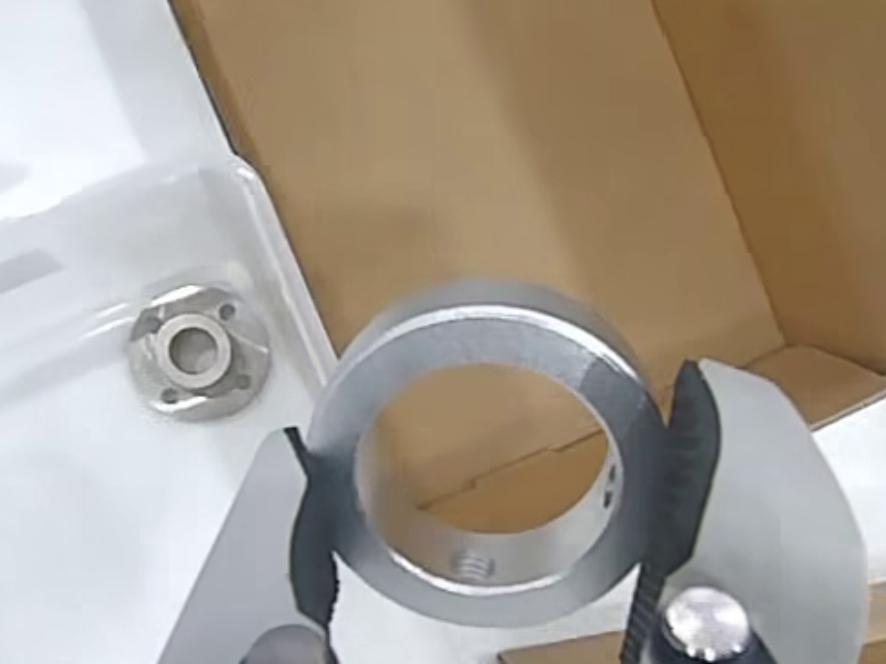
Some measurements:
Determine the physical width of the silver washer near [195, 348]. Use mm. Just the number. 55
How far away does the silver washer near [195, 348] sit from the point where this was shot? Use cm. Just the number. 35.1
